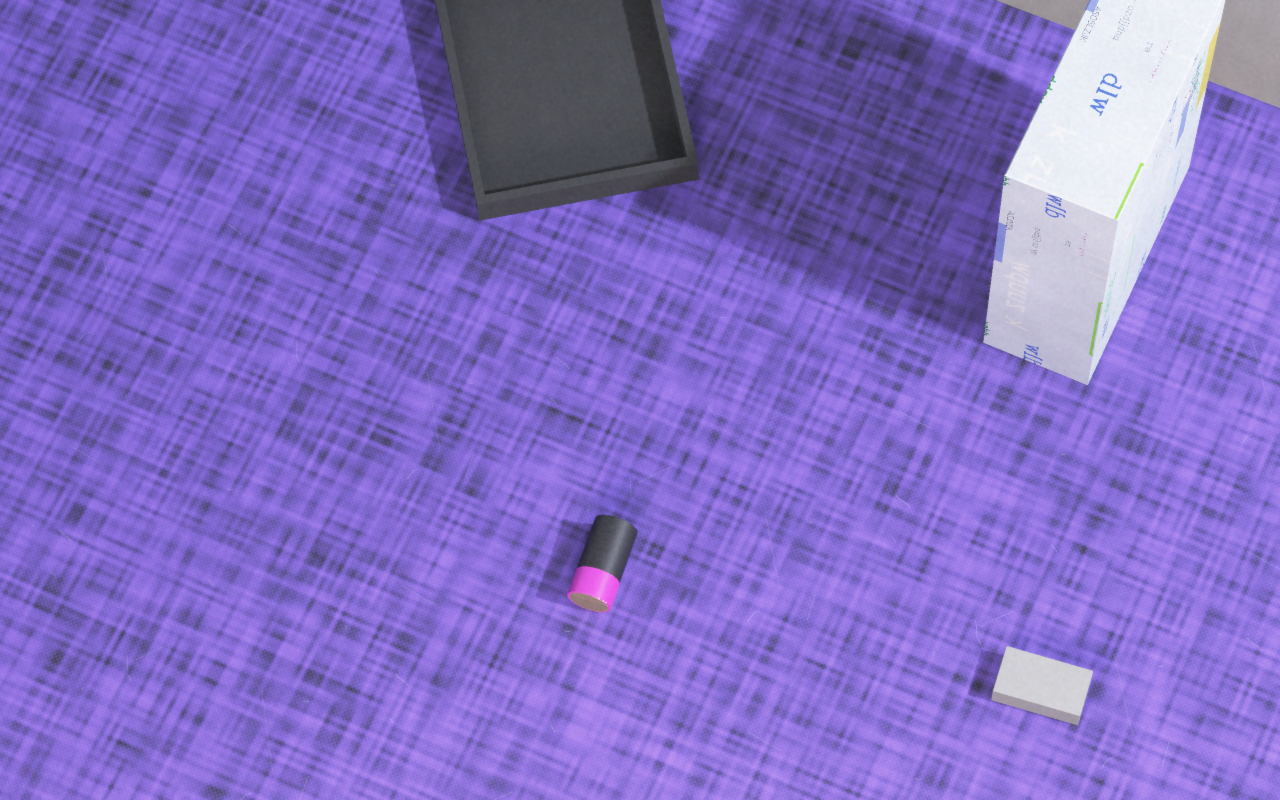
- the battery at 602,563 → the block at 1042,685 length: 0.26 m
- the surface at 1219,761 distance from lens: 2.26 m
- measured depth of the block at 1042,685: 2.26 m
